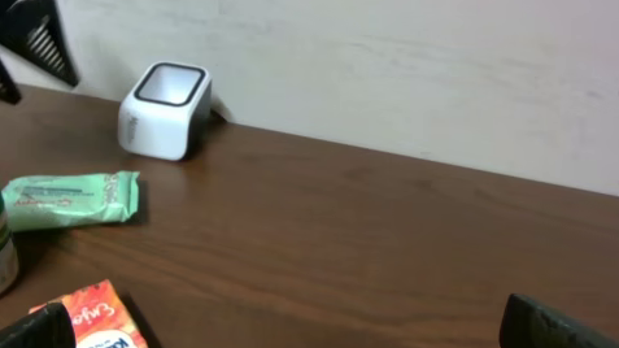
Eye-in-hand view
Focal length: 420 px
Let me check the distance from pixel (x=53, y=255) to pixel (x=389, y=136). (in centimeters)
approx 44.7 centimeters

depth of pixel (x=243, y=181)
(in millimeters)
483 millimeters.

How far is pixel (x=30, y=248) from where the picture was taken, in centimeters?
33.3 centimeters from the camera.

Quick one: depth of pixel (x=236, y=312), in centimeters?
31.0 centimeters, roughly.

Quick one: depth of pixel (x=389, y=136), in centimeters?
61.3 centimeters.

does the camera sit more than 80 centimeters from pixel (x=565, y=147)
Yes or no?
No.

